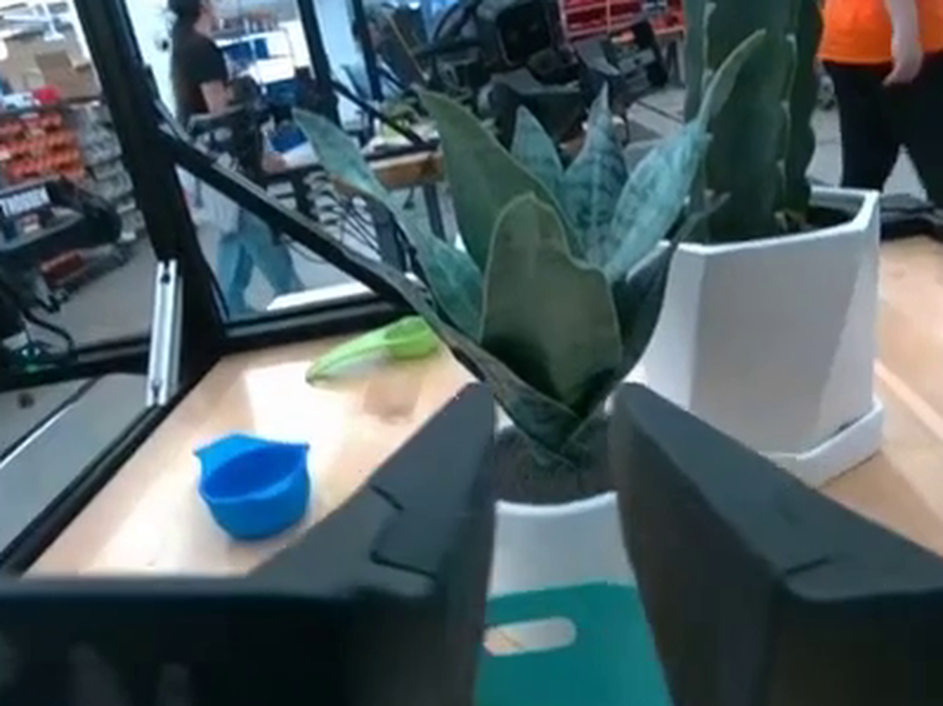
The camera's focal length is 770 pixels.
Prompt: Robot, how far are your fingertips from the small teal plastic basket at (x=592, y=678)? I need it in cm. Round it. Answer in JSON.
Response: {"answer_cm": 22}

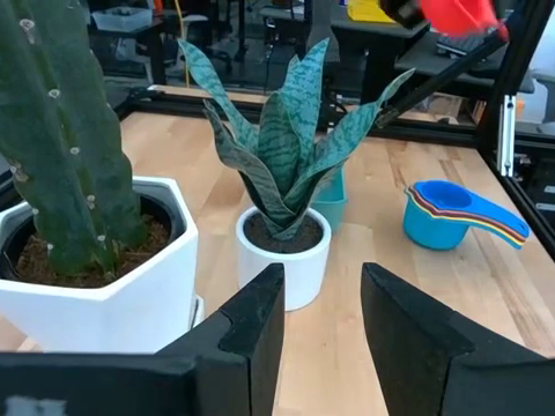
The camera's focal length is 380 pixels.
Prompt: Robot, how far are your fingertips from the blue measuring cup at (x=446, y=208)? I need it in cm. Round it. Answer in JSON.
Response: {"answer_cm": 39}

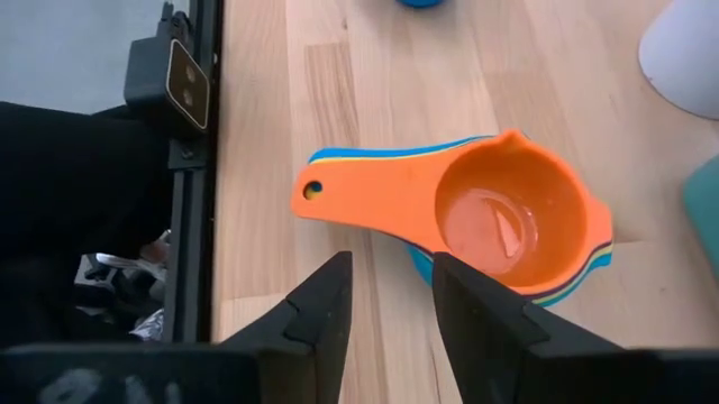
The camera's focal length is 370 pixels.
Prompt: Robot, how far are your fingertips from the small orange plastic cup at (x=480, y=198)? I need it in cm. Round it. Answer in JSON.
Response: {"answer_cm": 11}

